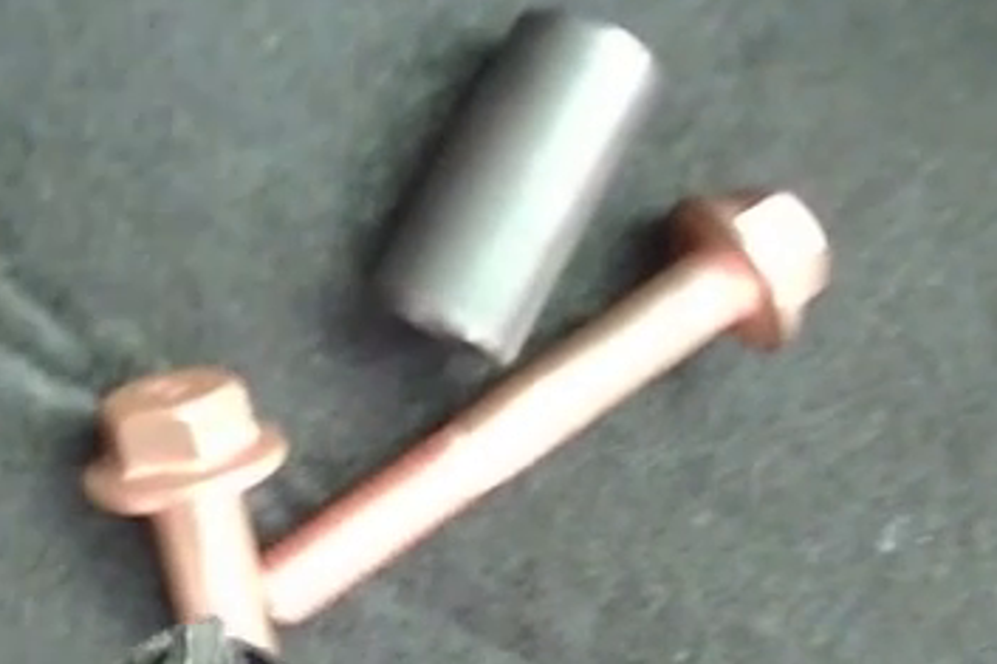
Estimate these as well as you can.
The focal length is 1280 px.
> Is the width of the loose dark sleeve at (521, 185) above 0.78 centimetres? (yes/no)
yes
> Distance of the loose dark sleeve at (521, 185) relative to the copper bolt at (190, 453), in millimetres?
Best guess: 44 millimetres.
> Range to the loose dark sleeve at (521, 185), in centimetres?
Depth: 13.3 centimetres.
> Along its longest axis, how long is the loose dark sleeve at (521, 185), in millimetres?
It comes to about 36 millimetres.
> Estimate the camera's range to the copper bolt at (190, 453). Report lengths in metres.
Close to 0.128 metres.
